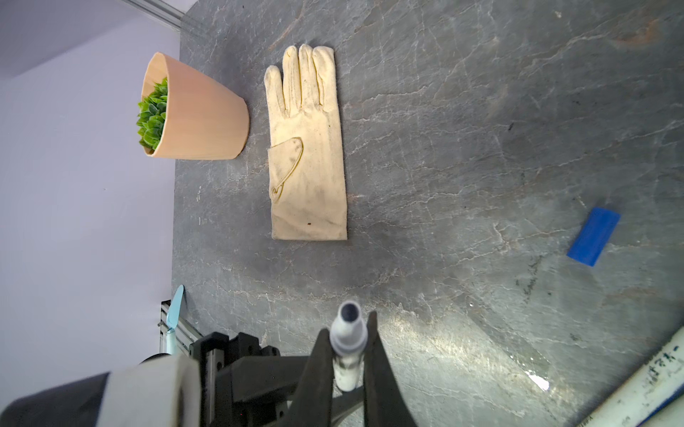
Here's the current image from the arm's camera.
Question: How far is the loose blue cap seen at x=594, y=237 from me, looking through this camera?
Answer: Depth: 156 millimetres.

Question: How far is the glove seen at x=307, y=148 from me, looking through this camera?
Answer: Depth: 314 millimetres.

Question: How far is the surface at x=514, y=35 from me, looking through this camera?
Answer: Depth: 184 millimetres.

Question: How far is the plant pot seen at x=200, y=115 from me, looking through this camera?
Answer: Depth: 334 millimetres.

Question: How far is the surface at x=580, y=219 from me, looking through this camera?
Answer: Depth: 161 millimetres.

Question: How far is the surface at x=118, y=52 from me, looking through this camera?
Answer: Depth: 564 millimetres.

